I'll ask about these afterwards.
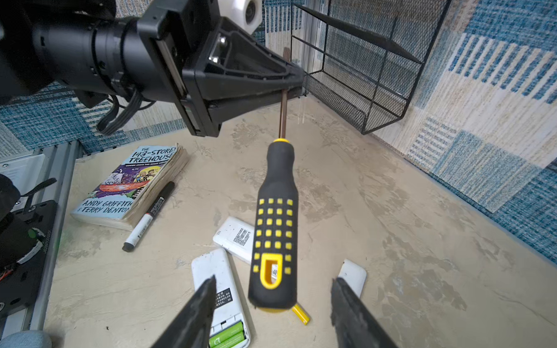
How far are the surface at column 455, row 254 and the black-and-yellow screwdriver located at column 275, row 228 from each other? 406 millimetres
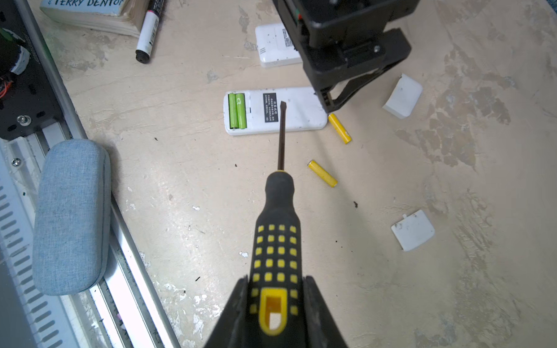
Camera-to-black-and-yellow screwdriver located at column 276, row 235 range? 85 millimetres
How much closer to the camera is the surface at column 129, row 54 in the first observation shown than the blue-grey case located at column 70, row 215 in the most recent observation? 71 millimetres
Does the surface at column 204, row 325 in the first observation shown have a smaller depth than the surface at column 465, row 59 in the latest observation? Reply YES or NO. YES
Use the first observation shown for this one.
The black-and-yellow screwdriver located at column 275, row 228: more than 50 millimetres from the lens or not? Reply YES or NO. YES
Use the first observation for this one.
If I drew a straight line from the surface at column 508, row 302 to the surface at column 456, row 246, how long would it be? 84 millimetres
